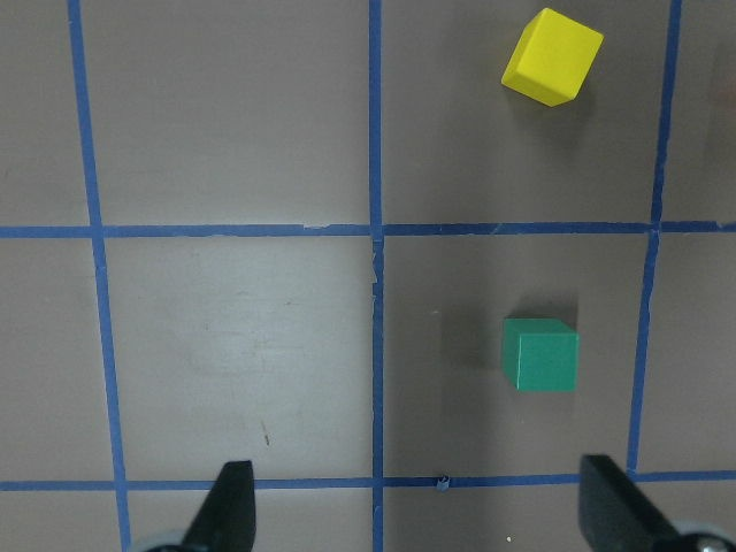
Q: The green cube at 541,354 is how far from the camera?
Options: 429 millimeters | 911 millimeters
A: 429 millimeters
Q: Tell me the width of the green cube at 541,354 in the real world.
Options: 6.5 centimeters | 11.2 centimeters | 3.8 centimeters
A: 6.5 centimeters
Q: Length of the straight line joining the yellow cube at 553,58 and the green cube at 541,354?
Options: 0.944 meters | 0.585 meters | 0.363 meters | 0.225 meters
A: 0.225 meters
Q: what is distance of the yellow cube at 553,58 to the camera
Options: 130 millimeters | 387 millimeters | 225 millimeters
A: 387 millimeters
